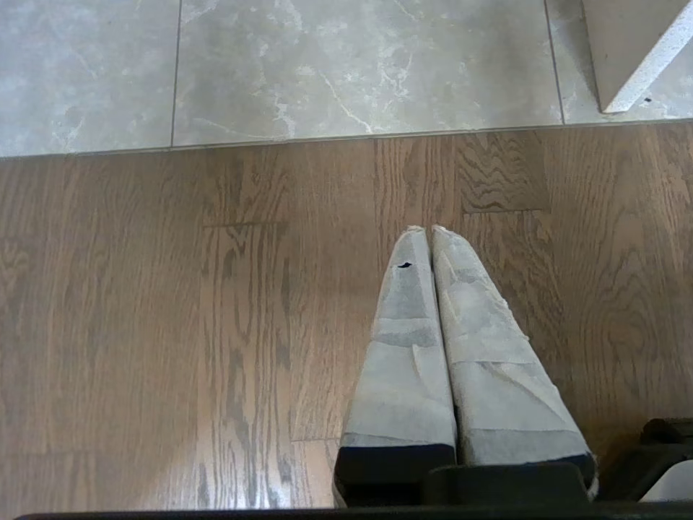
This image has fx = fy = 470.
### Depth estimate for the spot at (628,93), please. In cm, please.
about 64.4 centimeters

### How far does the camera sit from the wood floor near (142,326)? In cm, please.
about 69.1 centimeters

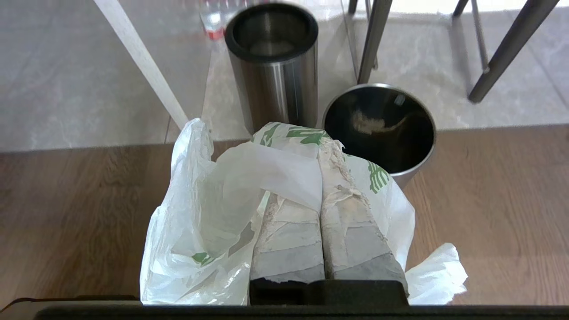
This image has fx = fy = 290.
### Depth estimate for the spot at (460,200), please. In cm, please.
about 74.4 centimeters

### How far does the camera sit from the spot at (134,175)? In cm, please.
about 82.1 centimeters

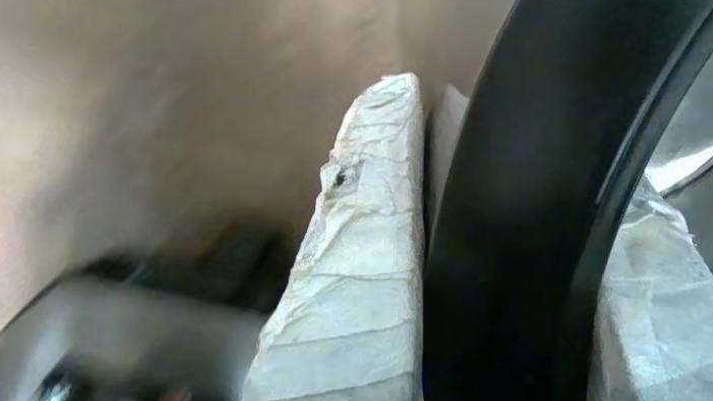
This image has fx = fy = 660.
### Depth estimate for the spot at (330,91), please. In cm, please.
about 81.2 centimeters

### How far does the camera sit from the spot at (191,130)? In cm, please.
about 88.4 centimeters

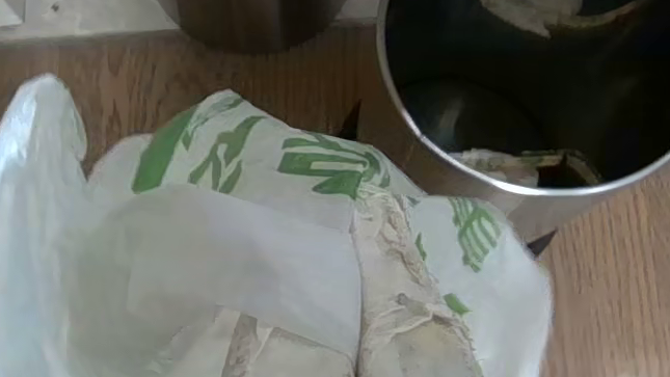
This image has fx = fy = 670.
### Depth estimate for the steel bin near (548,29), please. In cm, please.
about 53.2 centimeters

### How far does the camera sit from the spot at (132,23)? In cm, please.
about 72.1 centimeters

